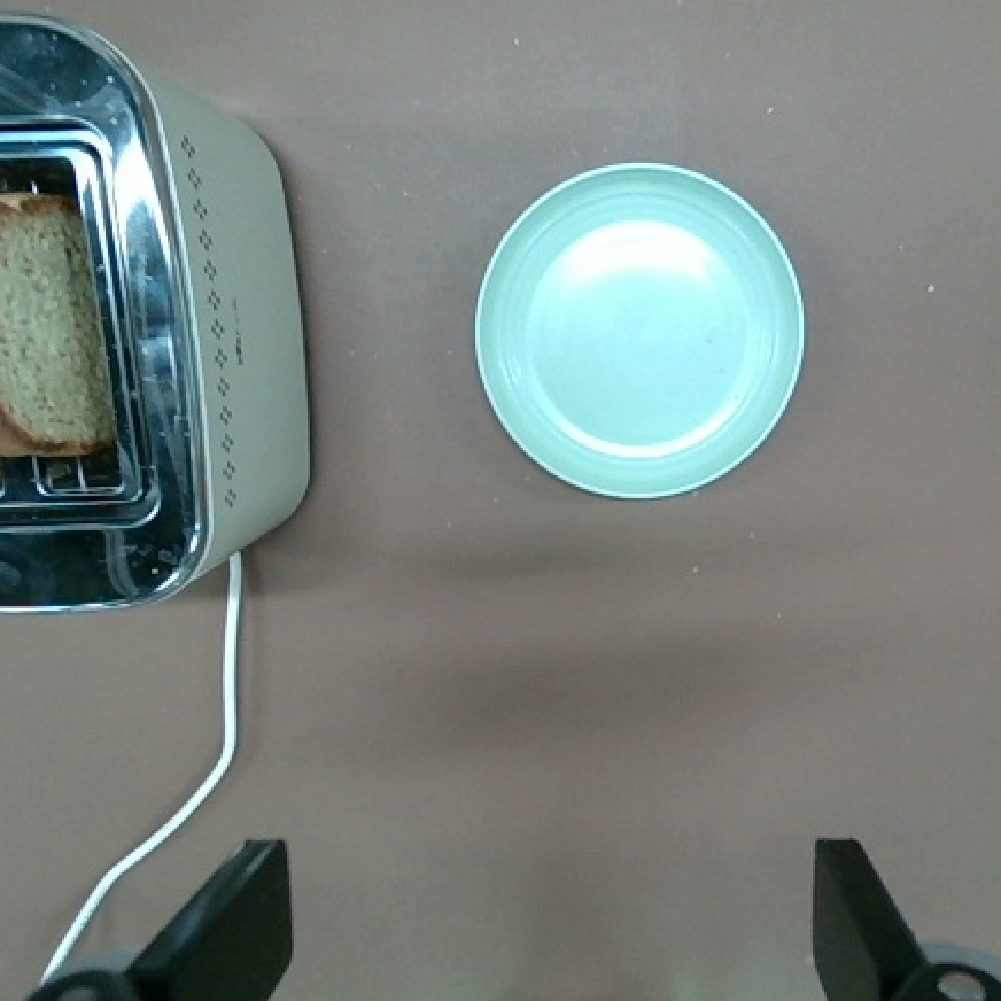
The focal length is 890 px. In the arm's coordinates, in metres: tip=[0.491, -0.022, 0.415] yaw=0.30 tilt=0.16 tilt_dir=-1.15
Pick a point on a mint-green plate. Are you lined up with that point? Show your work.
Mint-green plate: pixel (641, 304)
Going straight down, the gripper lands at: (581, 464)
Gap right in the picture ≈ 0.040 m
Gap up in the picture ≈ 0.098 m
Picture right, in the arm's axes = (cos(yaw), sin(yaw)) = (cos(0.30), sin(0.30)) = (0.955, 0.296)
Picture up, in the arm's axes = (-sin(yaw), cos(yaw)) = (-0.296, 0.955)
Move = gap right × picture right + gap up × picture up = 0.040 × (0.955, 0.296) + 0.098 × (-0.296, 0.955) = (0.009, 0.105) m
Target = tip + move = (0.491, -0.022) + (0.009, 0.105) = (0.500, 0.083) m
Distance to move = √(0.009² + 0.105²) = 0.105 m
Lined up (within 0.02 m)? 0.105 ≥ 0.02, so no
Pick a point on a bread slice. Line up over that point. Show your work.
Bread slice: pixel (3, 276)
Going straight down, the gripper lands at: (581, 464)
Gap right in the picture ≈ -0.221 m
Gap up in the picture ≈ 0.114 m
Picture right, in the arm's axes = (cos(yaw), sin(yaw)) = (cos(0.30), sin(0.30)) = (0.955, 0.296)
Picture up, in the arm's axes = (-sin(yaw), cos(yaw)) = (-0.296, 0.955)
Move = gap right × picture right + gap up × picture up = -0.221 × (0.955, 0.296) + 0.114 × (-0.296, 0.955) = (-0.245, 0.043) m
Target = tip + move = (0.491, -0.022) + (-0.245, 0.043) = (0.246, 0.021) m
Distance to move = √((-0.245)² + 0.043²) = 0.249 m
Lined up already (within 0.02 m)? 0.249 ≥ 0.02, so no
